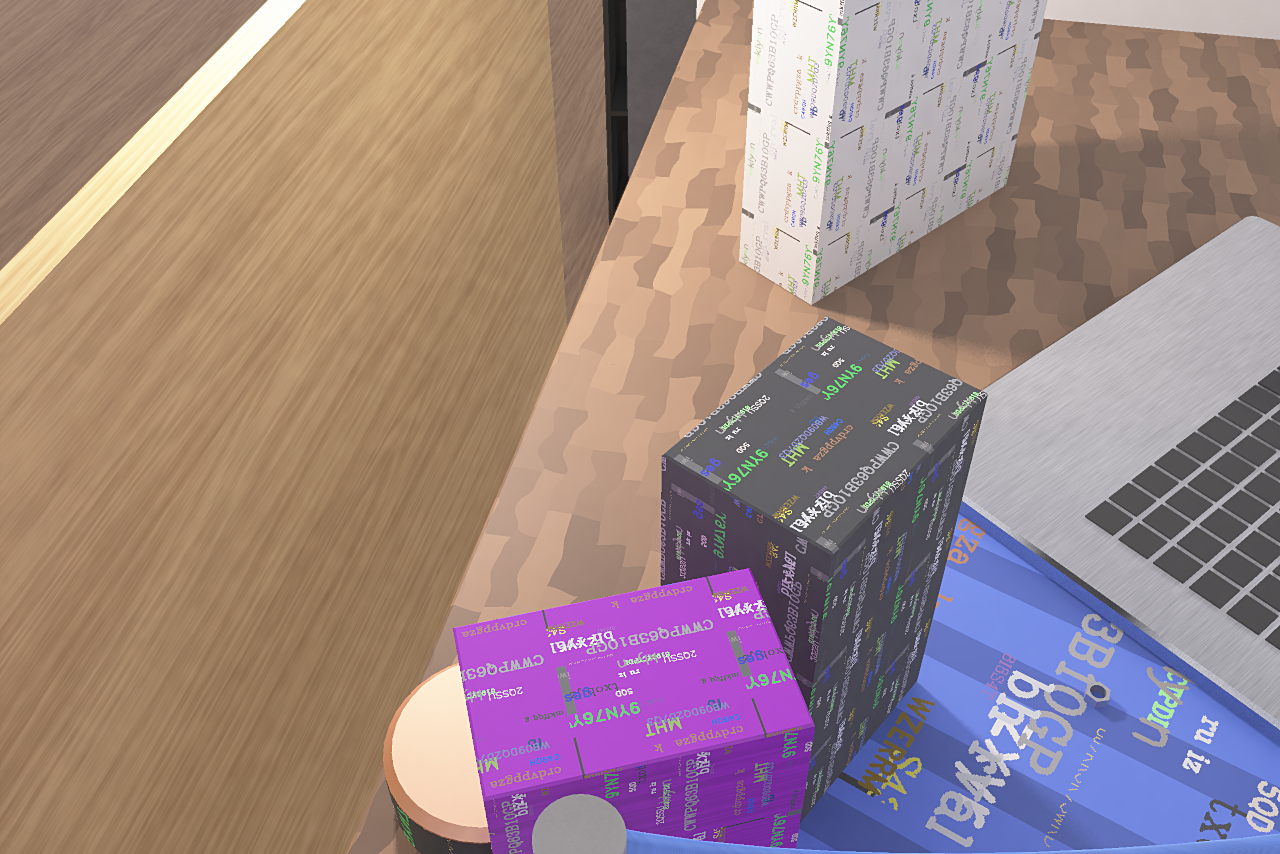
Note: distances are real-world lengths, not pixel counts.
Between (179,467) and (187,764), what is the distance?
17.0 centimetres

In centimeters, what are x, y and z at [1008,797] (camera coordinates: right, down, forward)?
(15.0, 15.1, 51.1)

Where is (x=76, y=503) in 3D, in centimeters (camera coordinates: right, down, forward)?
(-24.3, 3.3, 54.2)

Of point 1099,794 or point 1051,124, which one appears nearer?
point 1099,794

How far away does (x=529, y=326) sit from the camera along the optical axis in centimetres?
123.3

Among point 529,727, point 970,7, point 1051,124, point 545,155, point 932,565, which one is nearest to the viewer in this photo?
point 529,727

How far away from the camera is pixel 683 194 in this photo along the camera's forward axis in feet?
2.753

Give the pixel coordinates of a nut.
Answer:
(1100,690)

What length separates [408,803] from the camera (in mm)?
476

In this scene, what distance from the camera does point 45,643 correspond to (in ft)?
1.755

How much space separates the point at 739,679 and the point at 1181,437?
38.9 cm

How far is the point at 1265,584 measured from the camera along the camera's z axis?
0.574 meters

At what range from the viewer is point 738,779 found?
35.4cm

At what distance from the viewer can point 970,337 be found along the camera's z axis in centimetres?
72.8

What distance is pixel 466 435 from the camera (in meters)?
1.082

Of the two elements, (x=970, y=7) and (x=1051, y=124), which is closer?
(x=970, y=7)

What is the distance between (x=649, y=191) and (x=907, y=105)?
0.650 ft

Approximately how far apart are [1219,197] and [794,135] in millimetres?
330
